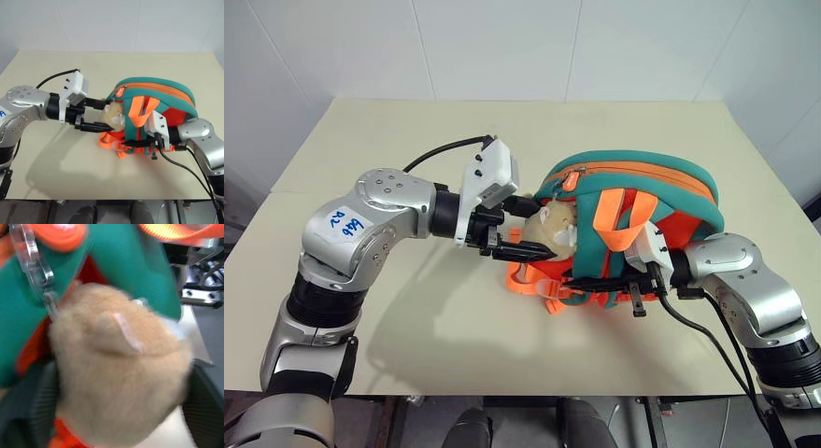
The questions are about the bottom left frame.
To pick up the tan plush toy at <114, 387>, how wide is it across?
About 5.6 cm
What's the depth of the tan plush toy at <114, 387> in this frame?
About 6.9 cm
